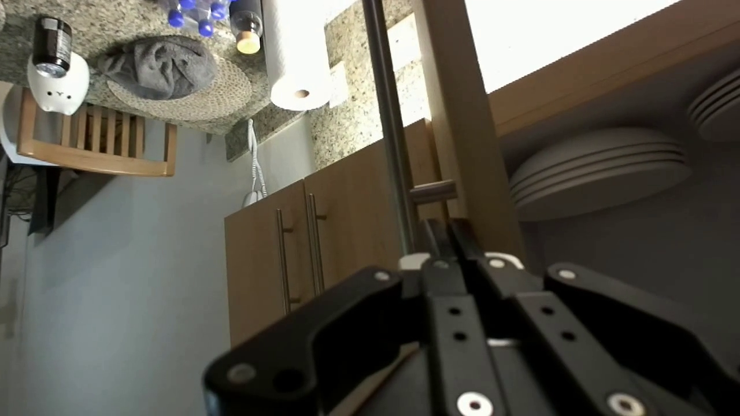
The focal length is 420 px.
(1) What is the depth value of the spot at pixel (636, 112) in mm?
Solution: Roughly 517 mm.
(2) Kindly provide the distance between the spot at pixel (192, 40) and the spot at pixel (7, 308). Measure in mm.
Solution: Roughly 3780 mm.
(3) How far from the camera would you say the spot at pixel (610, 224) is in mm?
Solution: Roughly 682 mm.
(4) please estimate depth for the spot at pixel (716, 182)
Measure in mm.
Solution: Roughly 601 mm.
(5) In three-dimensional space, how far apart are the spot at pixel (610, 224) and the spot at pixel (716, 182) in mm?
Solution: Roughly 146 mm.
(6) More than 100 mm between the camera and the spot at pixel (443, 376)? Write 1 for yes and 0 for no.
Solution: 0
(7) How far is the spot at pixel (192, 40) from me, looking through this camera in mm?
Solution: Roughly 1029 mm.
